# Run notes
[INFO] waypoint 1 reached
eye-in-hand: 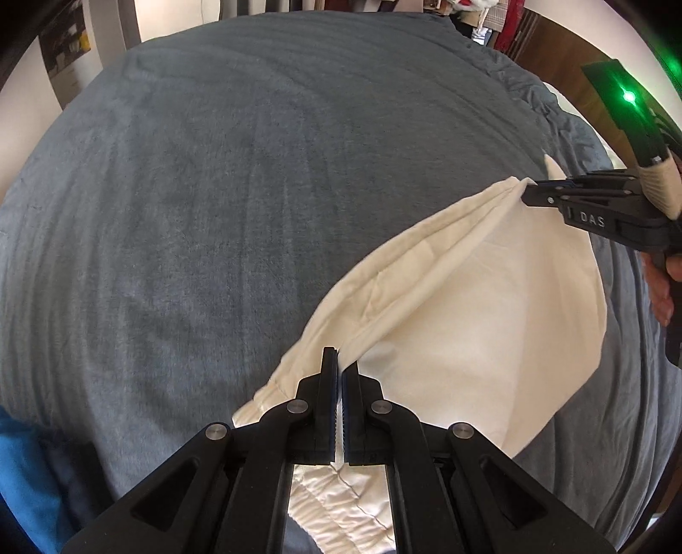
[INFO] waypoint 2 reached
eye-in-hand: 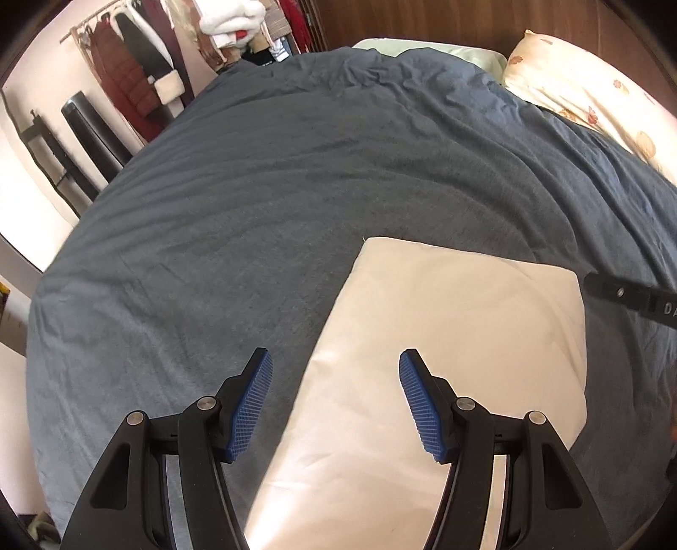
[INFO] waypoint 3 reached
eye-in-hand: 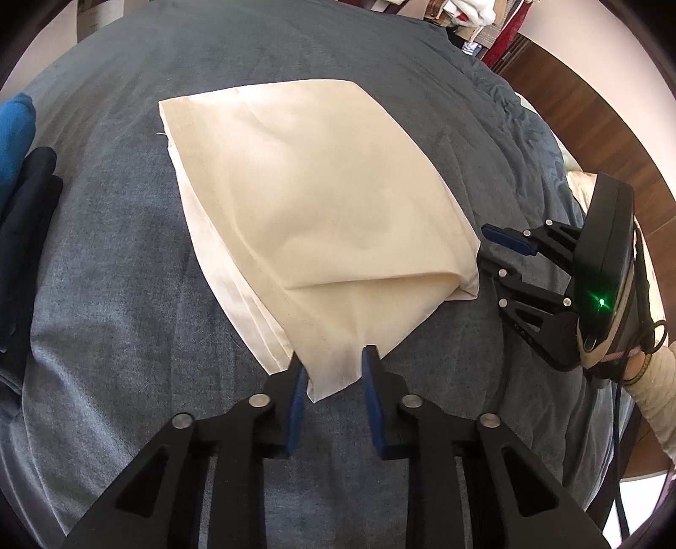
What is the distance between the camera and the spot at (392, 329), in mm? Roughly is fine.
about 136 millimetres
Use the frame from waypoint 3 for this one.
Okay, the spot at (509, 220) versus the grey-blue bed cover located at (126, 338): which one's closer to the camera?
the grey-blue bed cover located at (126, 338)
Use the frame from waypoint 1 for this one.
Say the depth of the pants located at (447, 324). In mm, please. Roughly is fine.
about 171 millimetres
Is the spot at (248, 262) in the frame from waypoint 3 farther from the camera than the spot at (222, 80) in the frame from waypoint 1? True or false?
false
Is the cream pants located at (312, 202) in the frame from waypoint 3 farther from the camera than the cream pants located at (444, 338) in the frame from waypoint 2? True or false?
false
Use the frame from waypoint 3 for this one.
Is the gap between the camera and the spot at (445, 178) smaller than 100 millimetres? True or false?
false
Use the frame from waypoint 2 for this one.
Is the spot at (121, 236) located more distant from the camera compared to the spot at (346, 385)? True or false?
true
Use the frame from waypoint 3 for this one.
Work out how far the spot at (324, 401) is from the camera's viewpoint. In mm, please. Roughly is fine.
about 126 millimetres
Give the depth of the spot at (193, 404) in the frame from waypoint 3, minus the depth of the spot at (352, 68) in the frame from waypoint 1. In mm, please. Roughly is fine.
-225 millimetres
